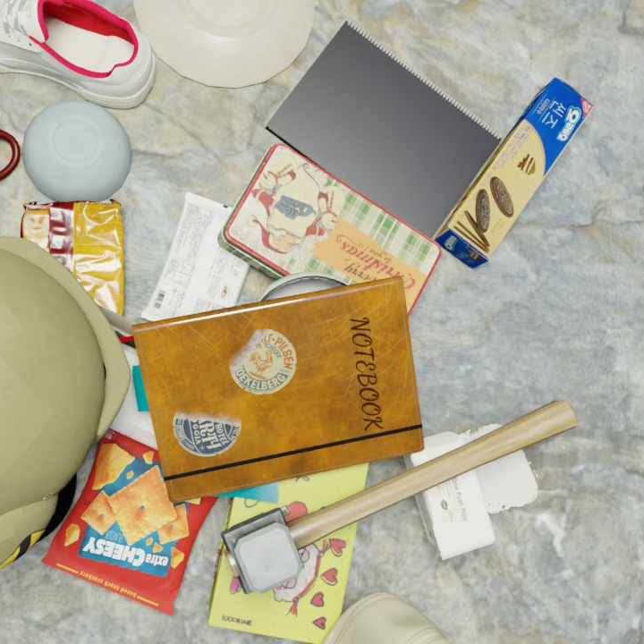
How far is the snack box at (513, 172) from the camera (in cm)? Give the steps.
Edges: (572, 87), (454, 256)
Real span: about 21.5 cm
Span in pixels = sqrt((572 - 454)^2 + (256 - 87)^2) = 206 px
Focal length: about 820 px
Distance from the camera = focal length * real span / span in pixels = 820 * 21.5 / 206 = 85.6 cm
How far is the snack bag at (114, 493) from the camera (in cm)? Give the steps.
Edges: (154, 449), (97, 585)
Real span: about 13.9 cm
Span in pixels = sqrt((154 - 97)^2 + (585 - 449)^2) = 147 px
Distance from the camera = focal length * real span / span in pixels = 820 * 13.9 / 147 = 77.5 cm
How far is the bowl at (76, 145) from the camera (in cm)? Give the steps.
Edges: (21, 149), (132, 150)
Real span: about 10.7 cm
Span in pixels = sqrt((132 - 21)^2 + (150 - 149)^2) = 111 px
Distance from the camera = focal length * real span / span in pixels = 820 * 10.7 / 111 = 79.0 cm
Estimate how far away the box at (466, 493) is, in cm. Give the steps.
Edges: (447, 431), (484, 546)
Real span: about 11.7 cm
Span in pixels = sqrt((484 - 447)^2 + (546 - 431)^2) = 121 px
Distance from the camera = focal length * real span / span in pixels = 820 * 11.7 / 121 = 79.3 cm
